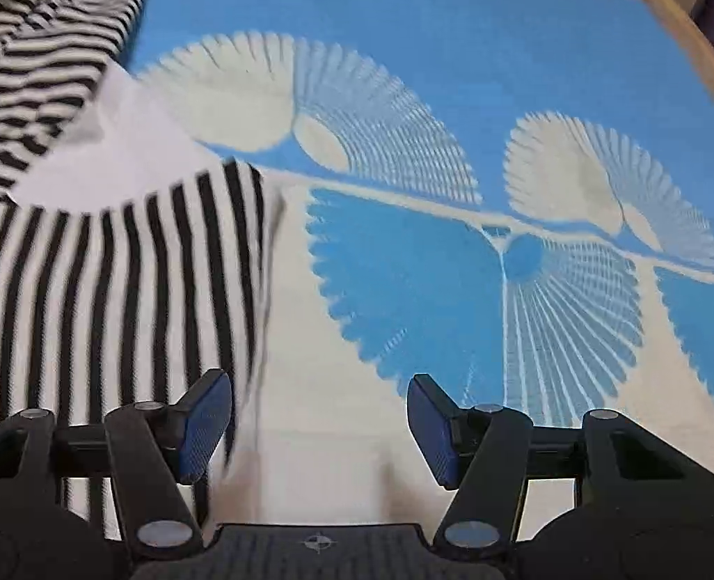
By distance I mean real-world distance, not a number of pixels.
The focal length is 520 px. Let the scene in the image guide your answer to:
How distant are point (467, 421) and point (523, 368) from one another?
22.5 centimetres

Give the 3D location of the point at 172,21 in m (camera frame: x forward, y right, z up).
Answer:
(0.388, -0.157, 0.232)

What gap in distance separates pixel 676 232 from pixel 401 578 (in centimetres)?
48.9

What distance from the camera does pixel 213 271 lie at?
0.849 feet

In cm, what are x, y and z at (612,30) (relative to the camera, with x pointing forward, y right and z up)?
(64.5, 39.2, 38.2)

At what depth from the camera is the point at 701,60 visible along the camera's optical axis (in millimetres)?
677

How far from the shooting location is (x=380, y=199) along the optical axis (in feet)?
1.136

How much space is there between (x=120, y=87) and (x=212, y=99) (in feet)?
0.239

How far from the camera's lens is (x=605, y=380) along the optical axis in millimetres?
321

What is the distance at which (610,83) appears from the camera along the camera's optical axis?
0.540m

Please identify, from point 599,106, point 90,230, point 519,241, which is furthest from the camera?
point 599,106

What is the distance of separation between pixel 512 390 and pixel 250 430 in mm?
154

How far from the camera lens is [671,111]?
0.561m

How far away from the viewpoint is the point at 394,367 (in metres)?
0.287

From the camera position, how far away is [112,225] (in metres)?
0.258

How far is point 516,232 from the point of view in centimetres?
36.5

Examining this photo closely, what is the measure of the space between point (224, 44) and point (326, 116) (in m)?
0.114

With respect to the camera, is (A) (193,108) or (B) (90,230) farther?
(A) (193,108)

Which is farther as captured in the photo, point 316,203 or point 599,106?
point 599,106

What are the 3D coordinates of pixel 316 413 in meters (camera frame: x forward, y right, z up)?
(0.262, -0.020, -0.064)

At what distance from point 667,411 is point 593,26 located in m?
0.565

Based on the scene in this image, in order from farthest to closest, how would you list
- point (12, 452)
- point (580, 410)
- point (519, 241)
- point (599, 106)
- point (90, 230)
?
point (599, 106) > point (519, 241) > point (580, 410) > point (90, 230) > point (12, 452)

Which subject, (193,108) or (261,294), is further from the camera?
(193,108)
